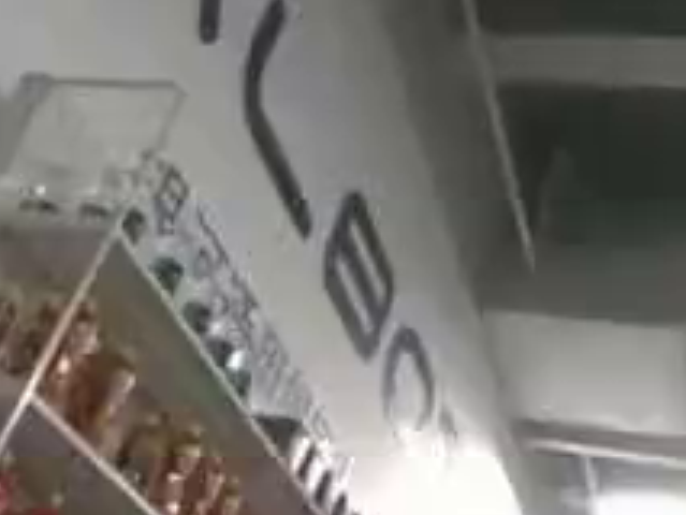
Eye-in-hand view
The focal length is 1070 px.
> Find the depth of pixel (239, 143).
The depth is 3137 mm.
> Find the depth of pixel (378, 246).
The depth is 4171 mm.
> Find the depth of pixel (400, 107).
The depth is 4274 mm.
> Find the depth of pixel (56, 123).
The depth is 2186 mm.
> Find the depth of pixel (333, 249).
The depth is 3785 mm.
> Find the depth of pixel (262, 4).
The depth is 3215 mm.
